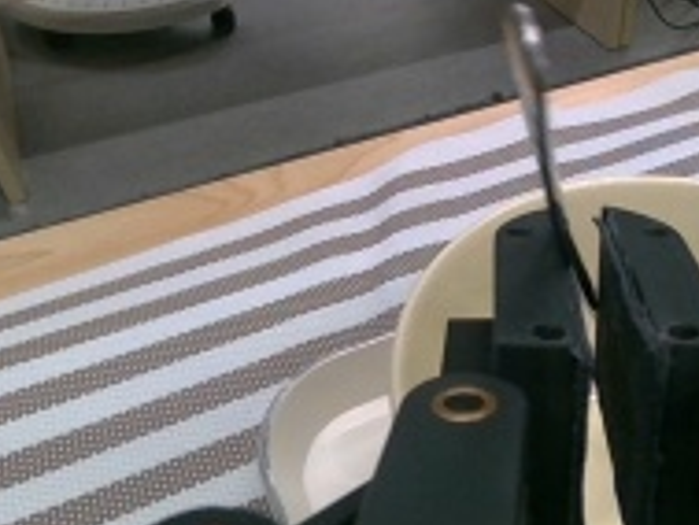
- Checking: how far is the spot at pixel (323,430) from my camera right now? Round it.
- 0.23 meters
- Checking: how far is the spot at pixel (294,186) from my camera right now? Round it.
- 0.35 meters
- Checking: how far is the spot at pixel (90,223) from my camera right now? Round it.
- 0.35 meters
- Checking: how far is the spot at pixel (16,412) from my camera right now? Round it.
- 0.25 meters
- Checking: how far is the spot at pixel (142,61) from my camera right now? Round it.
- 1.69 meters
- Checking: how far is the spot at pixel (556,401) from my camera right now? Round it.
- 0.08 meters
